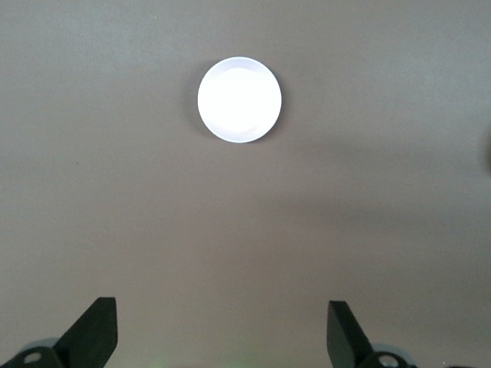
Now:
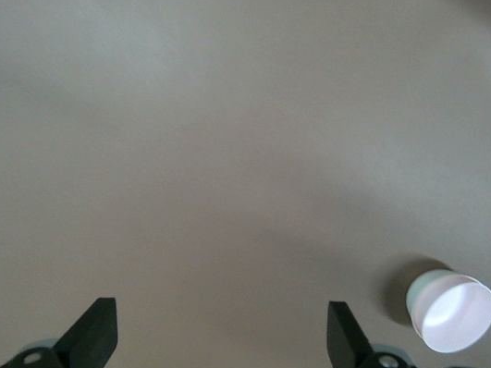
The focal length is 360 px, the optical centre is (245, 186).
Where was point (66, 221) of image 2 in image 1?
[178, 187]
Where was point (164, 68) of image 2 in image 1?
[222, 17]
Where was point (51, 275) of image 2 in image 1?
[180, 239]
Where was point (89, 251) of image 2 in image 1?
[206, 207]
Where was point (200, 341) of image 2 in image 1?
[327, 257]
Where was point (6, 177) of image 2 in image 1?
[116, 165]
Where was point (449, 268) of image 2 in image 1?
out of view
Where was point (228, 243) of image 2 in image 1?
[327, 159]
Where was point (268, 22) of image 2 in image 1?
out of view
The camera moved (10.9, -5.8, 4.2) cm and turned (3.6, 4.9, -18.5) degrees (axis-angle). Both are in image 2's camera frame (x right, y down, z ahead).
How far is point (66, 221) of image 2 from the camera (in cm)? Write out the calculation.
Match in image 1: (178, 187)
Lens distortion: small
Corrected for the turn = (178, 187) rotated by (-3.6, -4.9, 18.5) degrees = (146, 183)
Shift in x = 146 - 66 = 80 px
Pixels from centre = 146 - 245 = -99 px
Depth = (focal length × move right - pixels from centre × move ahead) / shift = (360 × 10.9 - (-99) × 4.2) / 80 = (3924 - (-415.8)) / 80 = 4339.8 / 80 = 54.2 cm
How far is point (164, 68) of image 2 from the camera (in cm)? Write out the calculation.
Match in image 1: (222, 17)
Lens distortion: small
Corrected for the turn = (222, 17) rotated by (-3.6, -4.9, 18.5) degrees = (243, 40)
Shift in x = 243 - 164 = 79 px
Pixels from centre = 243 - 245 = -2 px
Depth = (focal length × move right - pixels from centre × move ahead) / shift = (360 × 10.9 - (-2) × 4.2) / 79 = (3924 - (-8.4)) / 79 = 3932.4 / 79 = 49.8 cm
